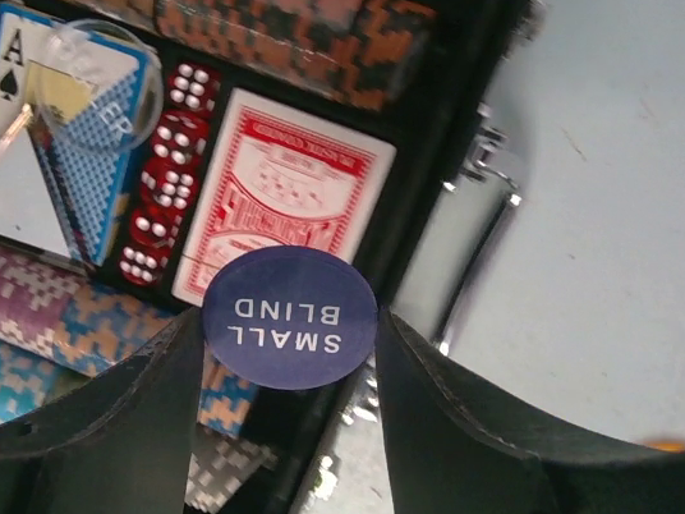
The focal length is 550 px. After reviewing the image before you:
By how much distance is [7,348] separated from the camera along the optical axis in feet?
0.764

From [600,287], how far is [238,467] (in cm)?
17.1

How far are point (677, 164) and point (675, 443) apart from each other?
0.404 feet

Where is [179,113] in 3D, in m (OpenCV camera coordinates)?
(-0.065, -0.057, 0.214)

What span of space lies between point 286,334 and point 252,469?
112 mm

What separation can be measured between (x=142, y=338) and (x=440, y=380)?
0.516 feet

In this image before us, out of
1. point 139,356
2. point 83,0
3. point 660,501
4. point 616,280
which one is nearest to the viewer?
point 660,501

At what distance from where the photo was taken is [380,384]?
13.8 centimetres

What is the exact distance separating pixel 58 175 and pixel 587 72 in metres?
0.214

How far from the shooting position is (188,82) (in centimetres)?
20.8

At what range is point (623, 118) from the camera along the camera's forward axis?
22.4 centimetres

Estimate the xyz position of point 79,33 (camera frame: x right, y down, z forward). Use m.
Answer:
(-0.100, -0.085, 0.200)

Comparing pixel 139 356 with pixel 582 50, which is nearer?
pixel 139 356

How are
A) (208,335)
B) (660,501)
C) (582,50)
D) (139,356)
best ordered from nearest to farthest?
(660,501) → (139,356) → (208,335) → (582,50)

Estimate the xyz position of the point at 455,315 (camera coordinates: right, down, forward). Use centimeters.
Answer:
(4.8, 2.5, 24.4)

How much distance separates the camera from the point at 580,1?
215 millimetres

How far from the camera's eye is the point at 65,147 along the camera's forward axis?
21.3cm

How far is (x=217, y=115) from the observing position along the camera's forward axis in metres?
0.213

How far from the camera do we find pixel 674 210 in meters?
0.231

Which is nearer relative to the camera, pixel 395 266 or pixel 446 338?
pixel 395 266

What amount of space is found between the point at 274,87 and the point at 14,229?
0.123 metres

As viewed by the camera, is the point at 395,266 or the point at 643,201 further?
the point at 643,201

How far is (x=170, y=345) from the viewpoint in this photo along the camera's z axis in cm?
11.0
